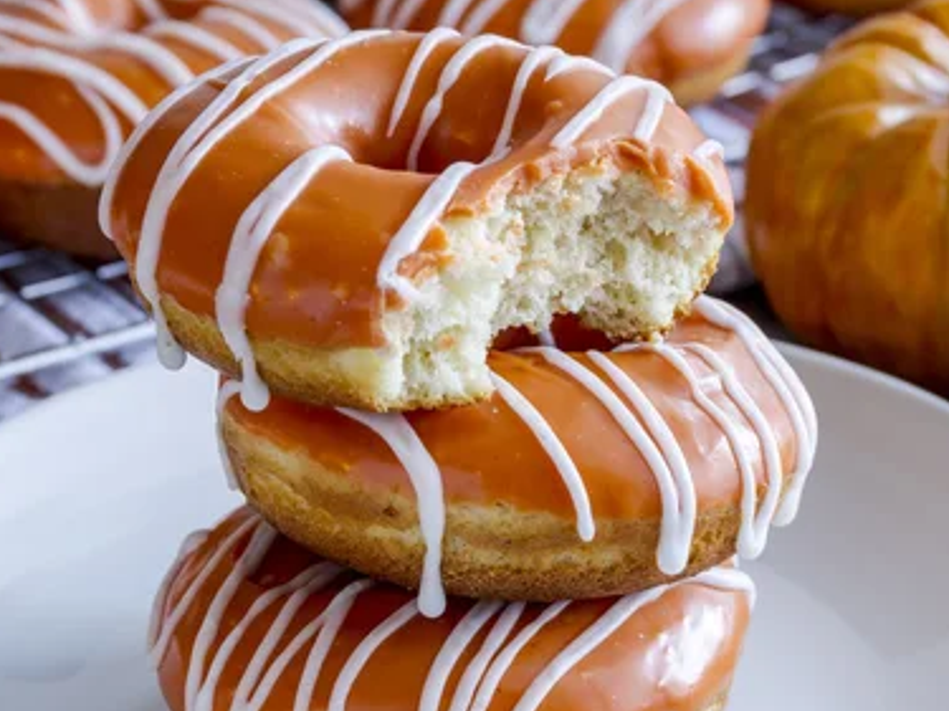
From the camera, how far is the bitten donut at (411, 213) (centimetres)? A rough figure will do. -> 40
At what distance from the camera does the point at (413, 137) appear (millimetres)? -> 433
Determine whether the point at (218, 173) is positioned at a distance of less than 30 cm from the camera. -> nope
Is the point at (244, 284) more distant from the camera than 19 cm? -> yep
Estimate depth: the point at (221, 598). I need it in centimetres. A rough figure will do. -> 44
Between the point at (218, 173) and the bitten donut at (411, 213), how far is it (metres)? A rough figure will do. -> 0.03
